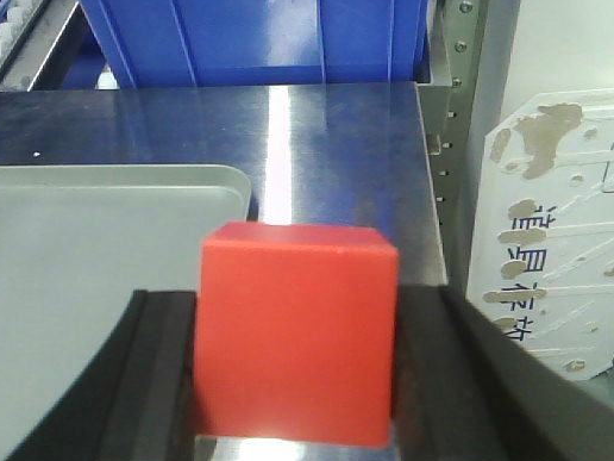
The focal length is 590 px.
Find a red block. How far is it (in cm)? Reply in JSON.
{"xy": [295, 307], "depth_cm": 9.8}
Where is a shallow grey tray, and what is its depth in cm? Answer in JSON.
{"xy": [31, 256], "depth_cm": 42.9}
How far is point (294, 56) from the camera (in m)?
0.581
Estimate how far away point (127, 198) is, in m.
0.470
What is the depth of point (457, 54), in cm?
70.8
